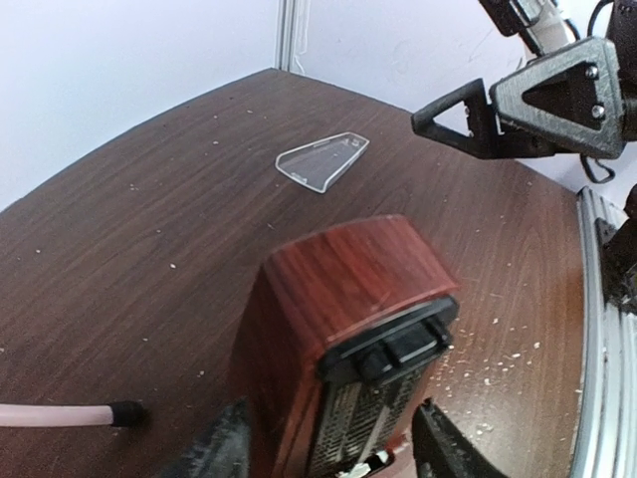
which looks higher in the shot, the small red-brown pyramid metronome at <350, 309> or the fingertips The small red-brown pyramid metronome at <350, 309>.
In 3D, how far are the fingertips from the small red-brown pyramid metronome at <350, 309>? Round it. 2 in.
